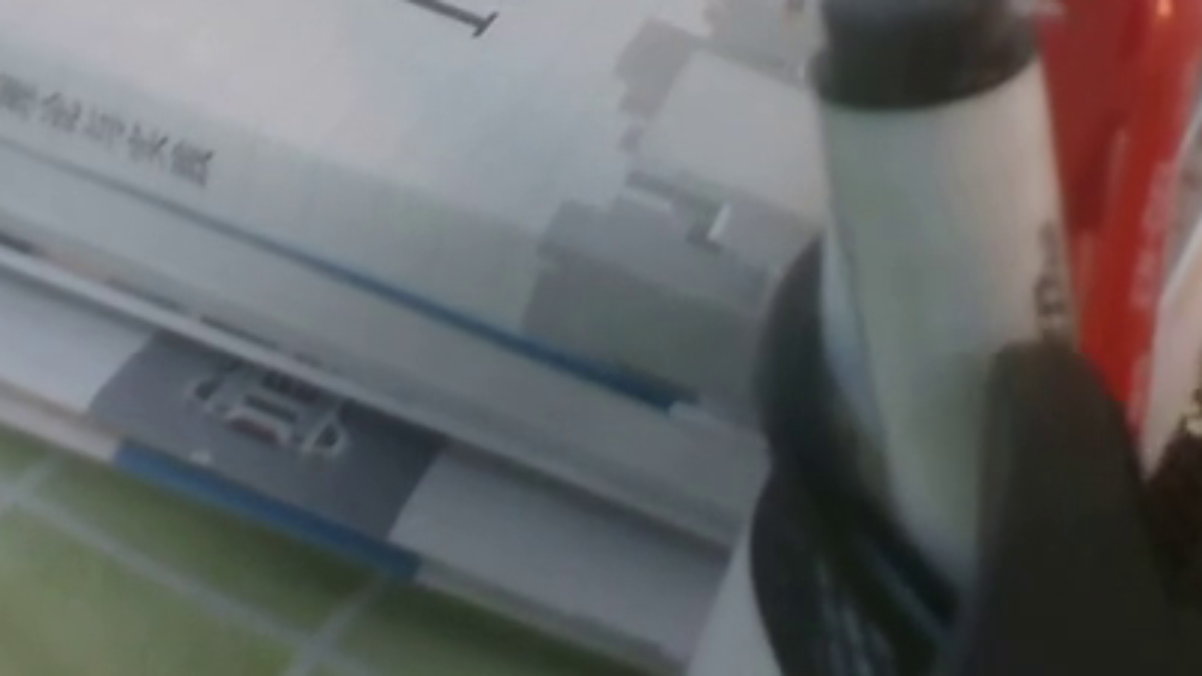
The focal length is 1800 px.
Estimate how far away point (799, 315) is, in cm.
15.0
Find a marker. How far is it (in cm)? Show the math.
Location: (928, 82)
Edges: (849, 282), (1062, 252)
Span in pixels = √((1062 − 849)² + (282 − 252)²) = 215 px
Real span ≈ 1.5 cm
Distance = focal length × real span / span in pixels = 1800 × 1.5 / 215 = 12.6 cm
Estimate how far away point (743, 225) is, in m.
0.25
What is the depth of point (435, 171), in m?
0.24
